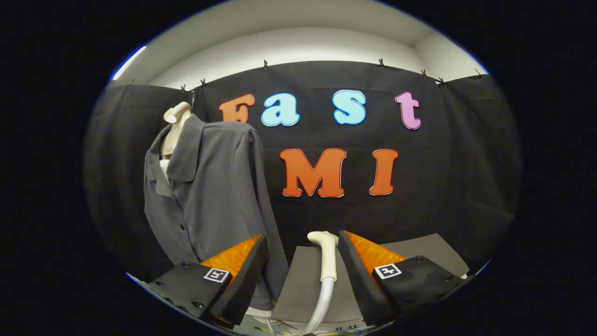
[INFO] viewer distance to the surface at (311, 69): 0.763 meters
[INFO] lens-to-surface at (380, 239) distance: 0.915 meters
[INFO] direct distance the surface at (290, 166)–the surface at (250, 139): 0.653 meters
[INFO] measured depth of the surface at (376, 226): 0.904 meters
[INFO] the surface at (376, 226)–the surface at (380, 239) distance: 0.149 meters
[INFO] camera depth of the surface at (250, 139): 0.245 meters
[INFO] farther from camera (the surface at (290, 166) vs the surface at (259, 166)): The surface at (290, 166)
